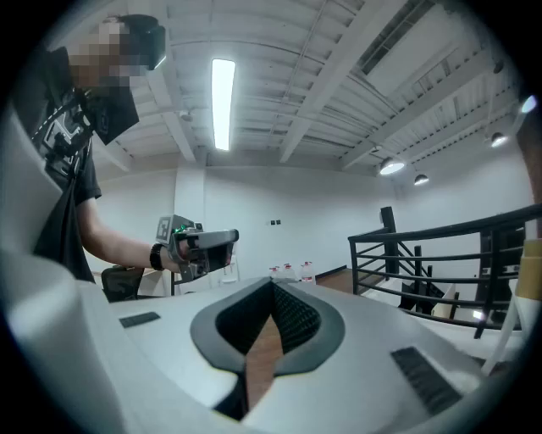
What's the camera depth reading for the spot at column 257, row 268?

2.29 m

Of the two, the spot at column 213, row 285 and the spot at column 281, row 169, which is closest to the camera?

the spot at column 213, row 285

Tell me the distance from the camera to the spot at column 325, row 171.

3.05 m

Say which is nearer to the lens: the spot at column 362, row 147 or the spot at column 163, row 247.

the spot at column 163, row 247

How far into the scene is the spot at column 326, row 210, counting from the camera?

2.87 m

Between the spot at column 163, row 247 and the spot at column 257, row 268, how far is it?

2.27 m

